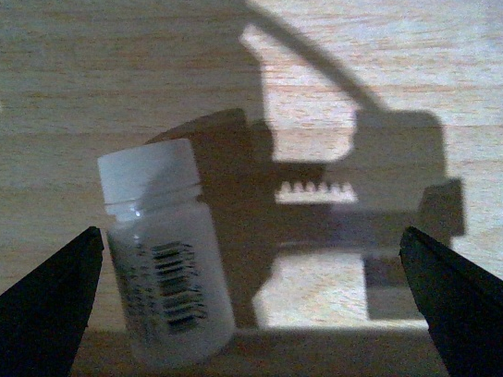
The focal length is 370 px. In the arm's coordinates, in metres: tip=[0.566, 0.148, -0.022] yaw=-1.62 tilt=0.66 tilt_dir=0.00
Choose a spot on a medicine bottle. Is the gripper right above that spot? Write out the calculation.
Medicine bottle: pixel (166, 252)
Going straight down, the gripper lands at: (245, 237)
Error right in the image ≈ -0.020 m
Error up in the image ≈ -0.002 m
Image right, in the arm's axes = (cos(yaw), sin(yaw)) = (cos(-1.62), sin(-1.62)) = (-0.049, -0.999)
Image up, in the arm's axes = (-sin(yaw), cos(yaw)) = (0.999, -0.049)
Move = error right · image right + error up · image up = -0.020 · (-0.049, -0.999) + (-0.002) · (0.999, -0.049) = (-0.001, 0.020) m
New position = tip + move = (0.566, 0.148) + (-0.001, 0.020) = (0.565, 0.168) m
Distance to move = √((-0.001)² + 0.020²) = 0.02002 m
Lined up (within 0.02 m)? 0.02002 ≥ 0.02, so no
